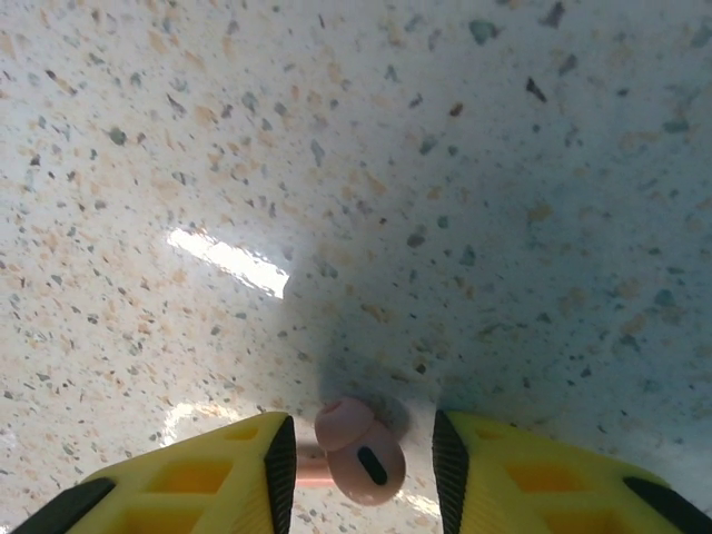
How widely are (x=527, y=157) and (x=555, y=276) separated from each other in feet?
0.07

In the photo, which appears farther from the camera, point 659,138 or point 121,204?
point 121,204

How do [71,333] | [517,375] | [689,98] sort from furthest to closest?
[71,333]
[517,375]
[689,98]

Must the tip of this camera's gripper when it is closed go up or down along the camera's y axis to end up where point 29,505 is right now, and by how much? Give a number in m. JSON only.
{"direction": "down", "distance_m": 0.043}

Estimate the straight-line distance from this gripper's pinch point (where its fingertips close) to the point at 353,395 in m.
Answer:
0.008

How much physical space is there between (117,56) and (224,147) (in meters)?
0.03

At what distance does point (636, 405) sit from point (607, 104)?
54mm

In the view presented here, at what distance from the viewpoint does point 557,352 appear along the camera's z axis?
0.08 metres

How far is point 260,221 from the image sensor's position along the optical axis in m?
0.09

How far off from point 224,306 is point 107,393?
0.05 m

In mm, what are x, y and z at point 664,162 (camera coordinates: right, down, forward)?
(47, -16, 65)

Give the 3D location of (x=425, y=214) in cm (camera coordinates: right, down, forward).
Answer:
(1.2, -1.0, 7.7)

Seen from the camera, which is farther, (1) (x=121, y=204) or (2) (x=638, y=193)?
(1) (x=121, y=204)

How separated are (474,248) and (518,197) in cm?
1.1

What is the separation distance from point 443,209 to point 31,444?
0.14 meters

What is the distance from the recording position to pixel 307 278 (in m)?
0.09

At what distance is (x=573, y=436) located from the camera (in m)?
0.09

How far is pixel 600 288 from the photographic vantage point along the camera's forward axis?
2.92 inches

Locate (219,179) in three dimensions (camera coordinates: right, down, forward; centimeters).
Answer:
(-2.7, -1.8, 8.4)

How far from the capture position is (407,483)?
0.10 metres

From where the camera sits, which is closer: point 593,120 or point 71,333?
point 593,120

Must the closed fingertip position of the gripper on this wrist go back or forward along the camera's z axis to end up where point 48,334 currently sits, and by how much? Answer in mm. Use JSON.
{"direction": "forward", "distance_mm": 19}

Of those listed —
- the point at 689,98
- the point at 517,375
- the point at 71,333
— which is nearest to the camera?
the point at 689,98

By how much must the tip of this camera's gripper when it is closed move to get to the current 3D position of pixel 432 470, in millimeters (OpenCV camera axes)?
(15, 10, 4)

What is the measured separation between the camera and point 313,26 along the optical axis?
0.07m

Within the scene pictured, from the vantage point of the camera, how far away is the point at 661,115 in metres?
0.06

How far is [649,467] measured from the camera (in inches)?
3.30
